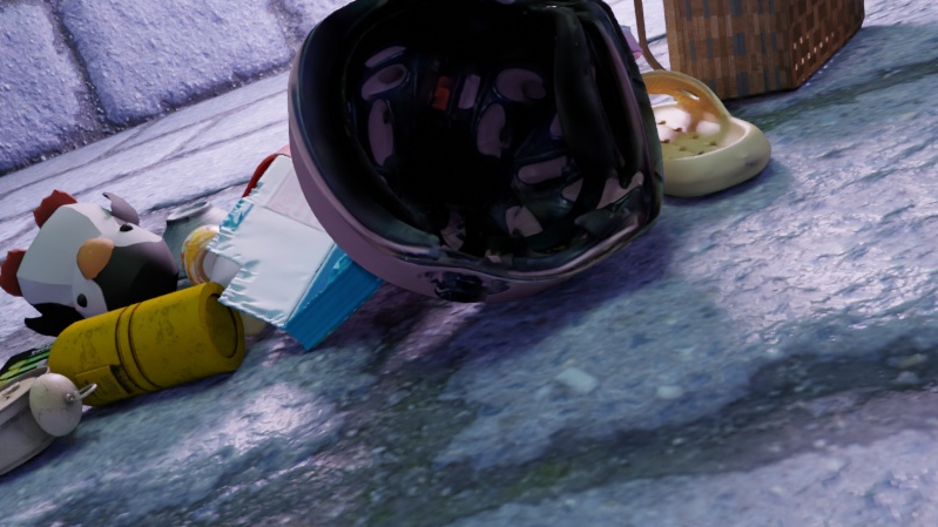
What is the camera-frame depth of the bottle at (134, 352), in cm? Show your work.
Edges: (49, 371), (241, 319)
Actual size across the view ≈ 15.4 cm
Size in pixels = √((241 - 49)² + (371 - 319)²) = 199 px
Focal length ≈ 1080 px
Distance = focal length × actual size / size in pixels = 1080 × 15.4 / 199 = 83.6 cm
